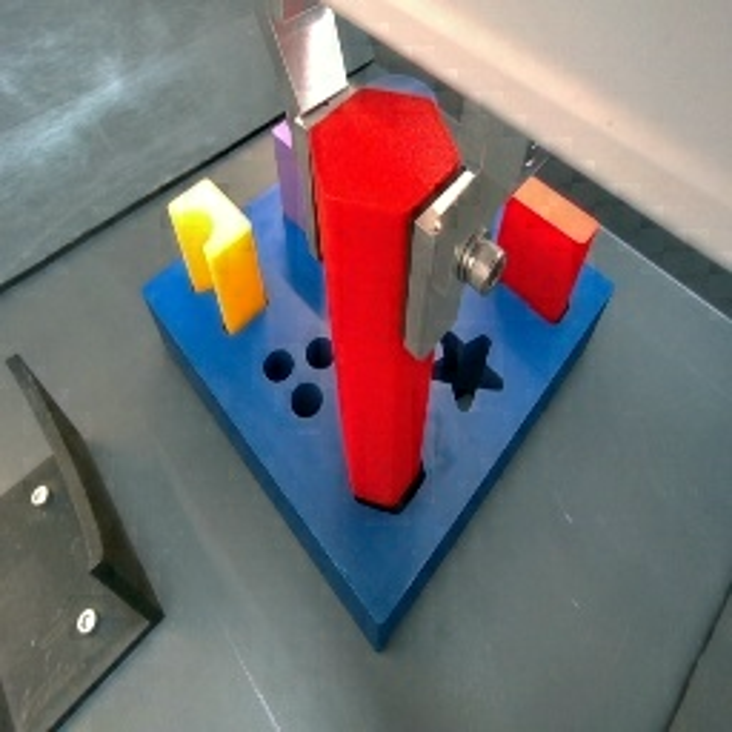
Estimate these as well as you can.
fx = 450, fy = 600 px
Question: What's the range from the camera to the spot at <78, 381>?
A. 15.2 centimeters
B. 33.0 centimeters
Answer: B.

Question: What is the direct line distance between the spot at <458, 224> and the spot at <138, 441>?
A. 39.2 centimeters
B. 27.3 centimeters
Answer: B.

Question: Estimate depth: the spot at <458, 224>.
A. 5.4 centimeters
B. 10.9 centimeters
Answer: B.

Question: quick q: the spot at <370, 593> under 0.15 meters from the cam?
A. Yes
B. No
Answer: B.

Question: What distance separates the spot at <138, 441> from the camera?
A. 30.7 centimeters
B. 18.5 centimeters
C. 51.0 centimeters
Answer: A.

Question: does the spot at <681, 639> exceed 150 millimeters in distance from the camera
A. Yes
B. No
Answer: A.

